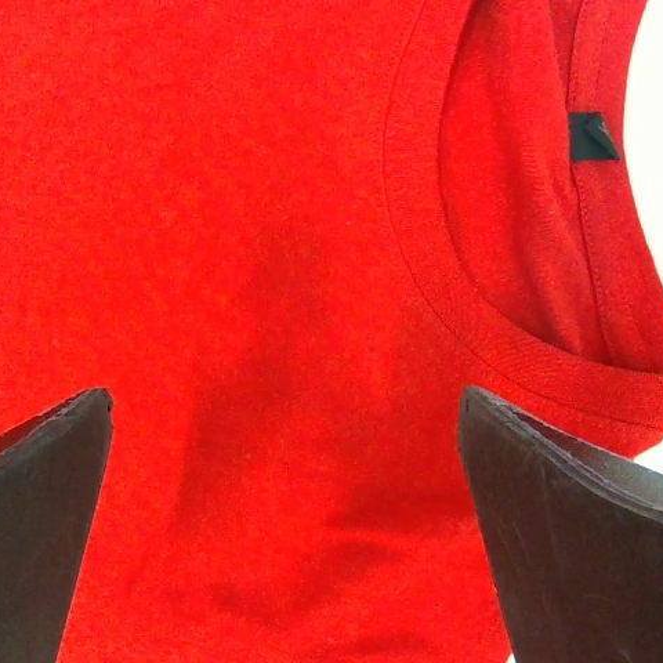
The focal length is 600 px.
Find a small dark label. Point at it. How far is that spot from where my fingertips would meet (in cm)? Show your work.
Where the fingertips would meet: at (282, 402), depth ~ 14.9 cm
Small dark label: at (591, 136), depth ~ 19.7 cm
Ahead = object depth - fingertip depth = 19.7 - 14.9 = 4.8 cm
Right of the fingertips ~ 10.3 cm
Down from the fingertips ~ -8.3 cm
Distance = sqrt(ahead**2 + right**2 + down**2) = sqrt(4.8**2 + 10.3**2 + (-8.3)**2) = 14.1 cm
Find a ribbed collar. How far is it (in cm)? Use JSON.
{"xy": [533, 359], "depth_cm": 19.6}
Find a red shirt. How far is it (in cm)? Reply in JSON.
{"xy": [120, 181], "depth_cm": 19.6}
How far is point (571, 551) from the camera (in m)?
0.090
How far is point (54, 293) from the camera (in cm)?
19.6
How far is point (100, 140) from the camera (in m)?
0.196
